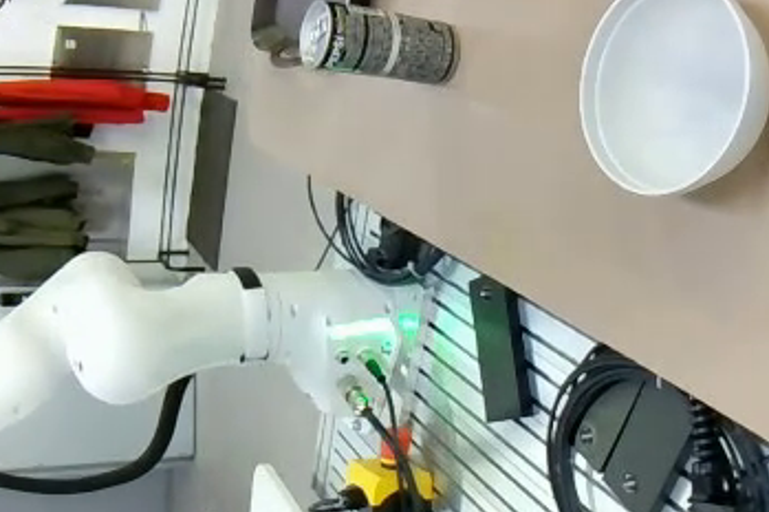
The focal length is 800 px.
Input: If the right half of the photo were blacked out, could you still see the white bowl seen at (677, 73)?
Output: no
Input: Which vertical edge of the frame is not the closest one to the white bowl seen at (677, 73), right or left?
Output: left
